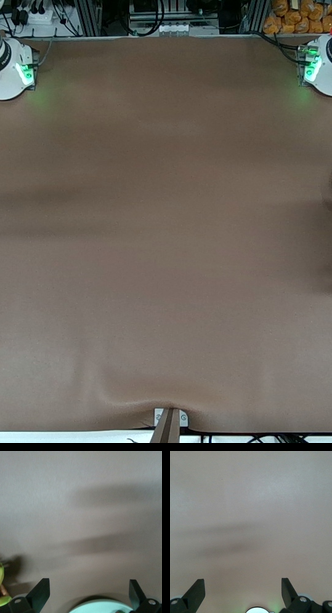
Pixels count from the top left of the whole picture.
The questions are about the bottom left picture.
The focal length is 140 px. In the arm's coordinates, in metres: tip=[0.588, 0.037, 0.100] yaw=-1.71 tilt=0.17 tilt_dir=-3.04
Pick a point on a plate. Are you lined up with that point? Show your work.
Plate: at (94, 612)
Going straight down, the gripper lands at: (90, 554)
Error right in the image ~ 0.003 m
Error up in the image ~ -0.144 m
Image right, in the arm's axes = (cos(yaw), sin(yaw)) = (cos(-1.71), sin(-1.71)) = (-0.139, -0.990)
Image up, in the arm's axes = (-sin(yaw), cos(yaw)) = (0.990, -0.139)
Move = error right * image right + error up * image up = 0.003 * (-0.139, -0.990) + (-0.144) * (0.990, -0.139) = (-0.143, 0.017) m
New position = tip + move = (0.588, 0.037) + (-0.143, 0.017) = (0.445, 0.054) m
Distance to move = sqrt((-0.143)**2 + 0.017**2) = 0.144 m
Lined up (within 0.02 m)? 0.144 >= 0.02, so no
